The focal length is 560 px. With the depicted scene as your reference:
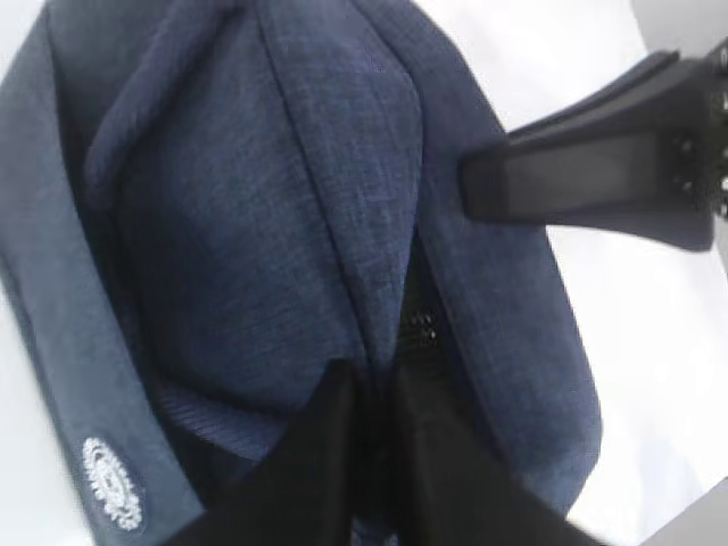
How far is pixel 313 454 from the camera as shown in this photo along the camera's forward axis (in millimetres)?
82

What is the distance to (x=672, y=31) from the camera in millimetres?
788

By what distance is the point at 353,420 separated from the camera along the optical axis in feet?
0.334

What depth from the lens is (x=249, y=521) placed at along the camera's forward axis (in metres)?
0.065

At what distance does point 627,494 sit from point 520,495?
0.492m

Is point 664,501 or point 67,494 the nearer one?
point 67,494

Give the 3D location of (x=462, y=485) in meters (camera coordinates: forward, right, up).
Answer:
(0.074, 0.013, -0.030)

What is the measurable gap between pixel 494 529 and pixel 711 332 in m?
0.683

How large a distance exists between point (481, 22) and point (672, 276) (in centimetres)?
34.4

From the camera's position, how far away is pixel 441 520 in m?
0.066

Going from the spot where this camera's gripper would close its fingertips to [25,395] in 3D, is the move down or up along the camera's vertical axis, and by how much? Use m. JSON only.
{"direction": "down", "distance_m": 0.036}

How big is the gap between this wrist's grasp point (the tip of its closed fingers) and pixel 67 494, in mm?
222

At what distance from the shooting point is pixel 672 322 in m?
0.595

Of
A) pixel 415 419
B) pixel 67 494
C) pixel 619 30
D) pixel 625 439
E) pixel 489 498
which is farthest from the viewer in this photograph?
pixel 619 30

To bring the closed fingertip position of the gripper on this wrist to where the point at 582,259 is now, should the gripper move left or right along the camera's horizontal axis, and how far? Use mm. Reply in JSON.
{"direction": "right", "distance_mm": 209}

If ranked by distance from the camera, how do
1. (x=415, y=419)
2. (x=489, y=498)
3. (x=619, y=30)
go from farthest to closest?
(x=619, y=30) > (x=415, y=419) > (x=489, y=498)

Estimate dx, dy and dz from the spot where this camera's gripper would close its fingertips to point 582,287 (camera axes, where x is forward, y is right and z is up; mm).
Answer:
(410, 204, 1)

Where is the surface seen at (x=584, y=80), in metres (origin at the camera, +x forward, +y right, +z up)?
(0.628, 0.245, 0.195)

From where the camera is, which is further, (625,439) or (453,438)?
(625,439)

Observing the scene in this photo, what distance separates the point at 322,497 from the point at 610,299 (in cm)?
53.5

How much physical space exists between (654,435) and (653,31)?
21.17 inches

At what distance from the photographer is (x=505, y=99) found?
1.768 ft

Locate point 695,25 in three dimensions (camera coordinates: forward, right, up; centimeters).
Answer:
(82.7, 48.5, 33.6)

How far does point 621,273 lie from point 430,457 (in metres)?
0.549

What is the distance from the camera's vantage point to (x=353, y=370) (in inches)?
4.42

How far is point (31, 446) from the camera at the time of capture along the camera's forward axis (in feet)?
0.876

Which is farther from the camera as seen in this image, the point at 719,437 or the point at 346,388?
the point at 719,437
